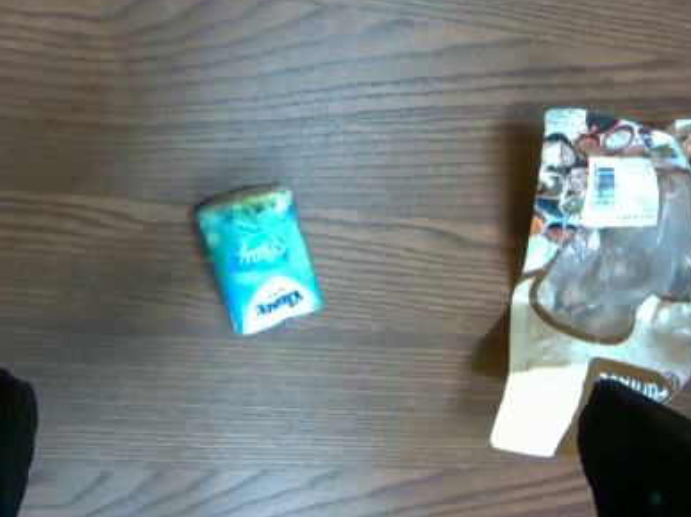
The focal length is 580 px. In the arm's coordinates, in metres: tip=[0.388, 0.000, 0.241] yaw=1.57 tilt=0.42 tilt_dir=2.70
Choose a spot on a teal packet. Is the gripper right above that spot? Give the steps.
Teal packet: at (250, 227)
Spot straight below the gripper: (224, 233)
Offset right in the image ≈ 0.014 m
Offset up in the image ≈ 0.003 m
Image right, in the arm's axes = (cos(yaw), sin(yaw)) = (cos(1.57), sin(1.57)) = (0.001, 1.000)
Image up, in the arm's axes = (-sin(yaw), cos(yaw)) = (-1.000, 0.001)
Move = offset right · image right + offset up · image up = 0.014 · (0.001, 1.000) + 0.003 · (-1.000, 0.001) = (-0.003, 0.014) m
Goal = tip + move = (0.388, 0.000) + (-0.003, 0.014) = (0.385, 0.014) m
Distance to move = √((-0.003)² + 0.014²) = 0.014 m
Lined up (within 0.02 m)? 0.014 < 0.02, so yes
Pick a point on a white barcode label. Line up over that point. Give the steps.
White barcode label: at (624, 196)
Spot straight below the gripper: (224, 233)
Offset right in the image ≈ 0.219 m
Offset up in the image ≈ 0.020 m
Image right, in the arm's axes = (cos(yaw), sin(yaw)) = (cos(1.57), sin(1.57)) = (0.001, 1.000)
Image up, in the arm's axes = (-sin(yaw), cos(yaw)) = (-1.000, 0.001)
Move = offset right · image right + offset up · image up = 0.219 · (0.001, 1.000) + 0.020 · (-1.000, 0.001) = (-0.020, 0.219) m
Goal = tip + move = (0.388, 0.000) + (-0.020, 0.219) = (0.368, 0.219) m
Distance to move = √((-0.020)² + 0.219²) = 0.220 m
Lined up before moving (within 0.02 m)? 0.220 ≥ 0.02, so no
